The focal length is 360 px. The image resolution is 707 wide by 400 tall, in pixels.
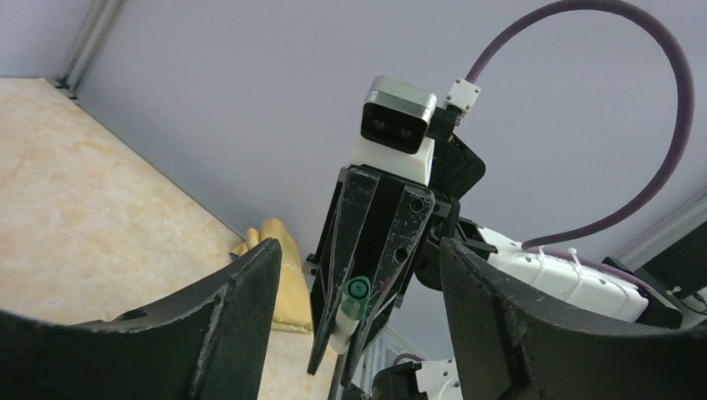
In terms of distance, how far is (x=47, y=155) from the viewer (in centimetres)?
51.3

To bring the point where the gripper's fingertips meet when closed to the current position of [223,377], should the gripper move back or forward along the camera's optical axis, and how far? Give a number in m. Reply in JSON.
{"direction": "back", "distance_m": 0.063}

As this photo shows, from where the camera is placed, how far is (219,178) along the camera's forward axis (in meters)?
0.737

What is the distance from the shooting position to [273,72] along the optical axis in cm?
66.1

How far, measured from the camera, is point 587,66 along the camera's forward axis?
590 millimetres

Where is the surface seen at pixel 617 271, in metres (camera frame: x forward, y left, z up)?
(0.393, -0.285, -0.079)

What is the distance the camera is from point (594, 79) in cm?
59.5

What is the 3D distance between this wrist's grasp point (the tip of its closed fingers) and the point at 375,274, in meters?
0.075

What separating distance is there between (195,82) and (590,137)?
72.9cm

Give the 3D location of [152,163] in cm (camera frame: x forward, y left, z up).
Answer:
(71.9, 41.7, 7.3)

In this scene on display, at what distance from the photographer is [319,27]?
0.628m

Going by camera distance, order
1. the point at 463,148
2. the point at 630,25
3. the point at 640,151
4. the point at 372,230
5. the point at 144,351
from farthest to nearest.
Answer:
the point at 640,151, the point at 630,25, the point at 463,148, the point at 372,230, the point at 144,351

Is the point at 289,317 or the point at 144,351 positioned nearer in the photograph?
the point at 144,351

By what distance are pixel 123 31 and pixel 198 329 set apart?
0.799 meters

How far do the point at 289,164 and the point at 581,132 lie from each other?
0.534 metres

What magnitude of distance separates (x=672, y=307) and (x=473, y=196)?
13.97 inches

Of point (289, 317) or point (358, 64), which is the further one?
point (358, 64)

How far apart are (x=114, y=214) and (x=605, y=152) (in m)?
0.804

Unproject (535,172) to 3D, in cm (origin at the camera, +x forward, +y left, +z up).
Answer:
(65.6, -32.2, 5.1)

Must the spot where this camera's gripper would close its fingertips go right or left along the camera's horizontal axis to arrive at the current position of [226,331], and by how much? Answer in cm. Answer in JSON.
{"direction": "left", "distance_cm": 3.3}

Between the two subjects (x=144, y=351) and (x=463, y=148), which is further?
(x=463, y=148)

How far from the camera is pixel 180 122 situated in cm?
71.1

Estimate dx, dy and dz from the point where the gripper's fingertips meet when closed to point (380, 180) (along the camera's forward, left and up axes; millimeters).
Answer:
(91, -14, 32)

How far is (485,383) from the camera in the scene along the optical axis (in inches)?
3.59

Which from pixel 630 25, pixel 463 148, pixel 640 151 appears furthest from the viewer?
pixel 640 151

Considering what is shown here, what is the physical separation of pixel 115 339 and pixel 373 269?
185 mm

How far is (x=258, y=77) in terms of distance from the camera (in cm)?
66.7
